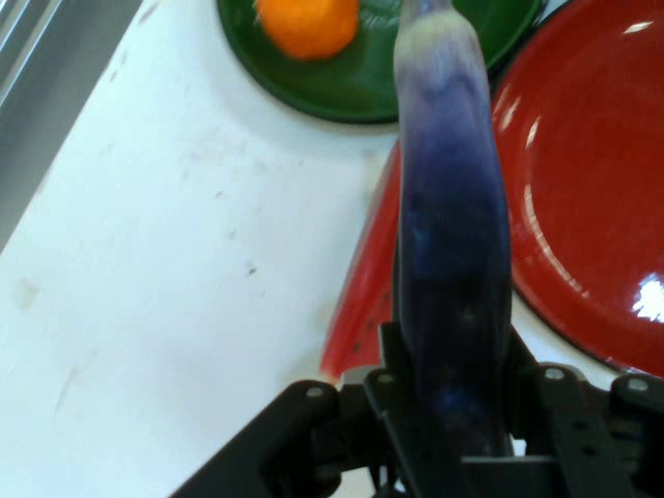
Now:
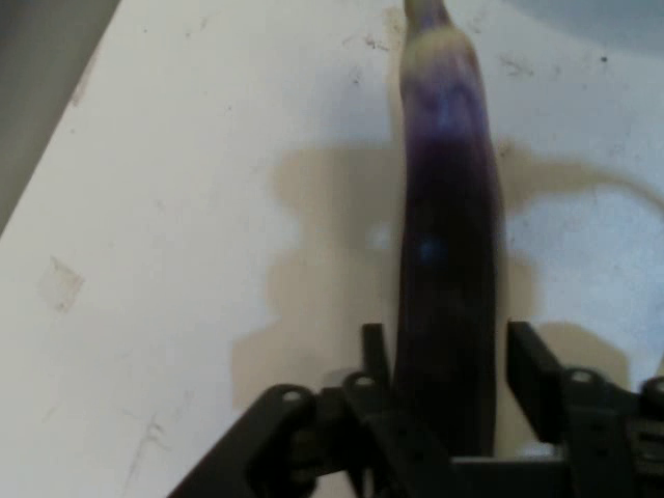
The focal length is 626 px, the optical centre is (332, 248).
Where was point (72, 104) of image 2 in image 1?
[33, 195]
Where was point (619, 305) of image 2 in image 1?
[313, 287]
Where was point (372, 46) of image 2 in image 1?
[194, 159]
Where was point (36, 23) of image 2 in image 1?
[16, 151]
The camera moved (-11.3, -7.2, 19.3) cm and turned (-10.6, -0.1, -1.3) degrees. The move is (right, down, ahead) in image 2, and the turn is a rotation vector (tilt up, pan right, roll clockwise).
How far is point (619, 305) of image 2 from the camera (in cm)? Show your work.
Same point in image 1: (313, 287)
Lens distortion: small
Corrected for the turn = (313, 287) rotated by (10.6, 0.1, 1.3) degrees = (314, 170)
Shift in x = 314 - 619 = -305 px
Pixels from centre = 314 - 332 = -18 px
Depth = (focal length * move right - pixels from centre * move ahead) / shift = (626 * (-11.3) - (-18) * 19.3) / (-305) = (-7073.8 - (-347.4)) / (-305) = -6726.4 / (-305) = 22.1 cm
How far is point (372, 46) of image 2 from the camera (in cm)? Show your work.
Same point in image 1: (194, 159)
Lens distortion: small
Corrected for the turn = (194, 159) rotated by (10.6, 0.1, 1.3) degrees = (192, 33)
Shift in x = 192 - 372 = -180 px
Pixels from centre = 192 - 332 = -140 px
Depth = (focal length * move right - pixels from centre * move ahead) / shift = (626 * (-11.3) - (-140) * 19.3) / (-180) = (-7073.8 - (-2702)) / (-180) = -4371.8 / (-180) = 24.3 cm
